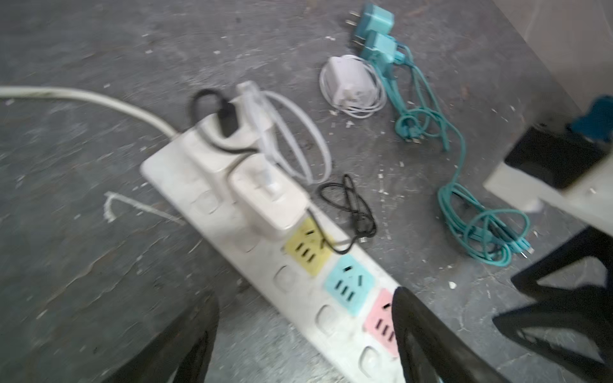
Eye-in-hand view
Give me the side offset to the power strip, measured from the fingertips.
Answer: Right: 0.6 inches
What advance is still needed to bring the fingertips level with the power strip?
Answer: 2.1 inches
